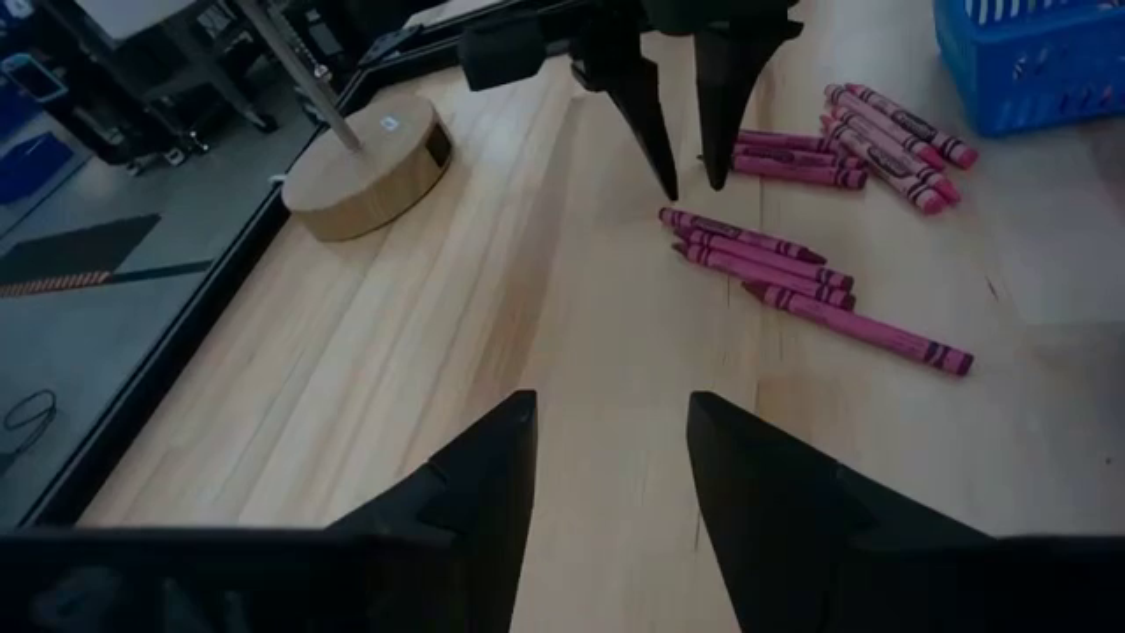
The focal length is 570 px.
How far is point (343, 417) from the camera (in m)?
0.308
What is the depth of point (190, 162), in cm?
327.2
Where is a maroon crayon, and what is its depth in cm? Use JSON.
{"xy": [693, 236], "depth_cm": 28.7}
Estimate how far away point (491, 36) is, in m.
0.220
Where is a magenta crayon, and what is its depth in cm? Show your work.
Pixel: (911, 345)
Opposite edges: (745, 287), (968, 366)
Span in the image = sqrt((968 - 745)**2 + (366 - 287)**2) = 237 px
Actual span ~ 9.0 cm
Depth = focal length * actual span / span in the image = 570 * 9.0 / 237 = 21.6 cm
